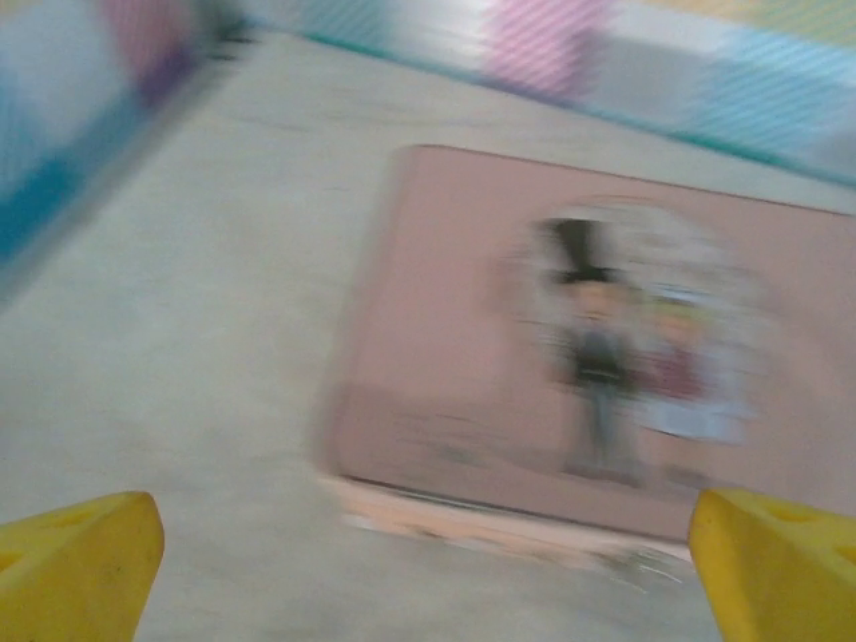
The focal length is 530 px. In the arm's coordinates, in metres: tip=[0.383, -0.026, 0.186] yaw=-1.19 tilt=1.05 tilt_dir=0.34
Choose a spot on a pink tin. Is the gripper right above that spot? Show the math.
Pink tin: at (603, 349)
Spot straight below the gripper: (394, 613)
Offset right in the picture ≈ 0.080 m
Offset up in the picture ≈ 0.087 m
Picture right, in the arm's axes = (cos(yaw), sin(yaw)) = (cos(-1.19), sin(-1.19)) = (0.372, -0.928)
Picture up, in the arm's axes = (-sin(yaw), cos(yaw)) = (0.928, 0.372)
Move = offset right · picture right + offset up · picture up = 0.080 · (0.372, -0.928) + 0.087 · (0.928, 0.372) = (0.110, -0.042) m
Target = tip + move = (0.383, -0.026) + (0.110, -0.042) = (0.493, -0.068) m
Length of the move = √(0.110² + (-0.042)²) = 0.118 m
Lined up (within 0.02 m)? 0.118 ≥ 0.02, so no
